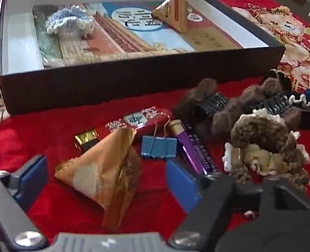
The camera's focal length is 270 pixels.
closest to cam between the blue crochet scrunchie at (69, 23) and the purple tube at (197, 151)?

the purple tube

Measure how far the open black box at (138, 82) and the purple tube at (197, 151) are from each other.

8.1 cm

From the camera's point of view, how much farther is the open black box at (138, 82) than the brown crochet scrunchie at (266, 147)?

3.9 cm

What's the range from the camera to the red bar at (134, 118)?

21.4 cm

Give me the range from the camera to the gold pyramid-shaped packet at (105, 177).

14.7 cm

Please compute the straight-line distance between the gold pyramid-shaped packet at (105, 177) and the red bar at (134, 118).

7.6 cm

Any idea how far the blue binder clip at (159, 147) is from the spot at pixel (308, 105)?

14.4 cm

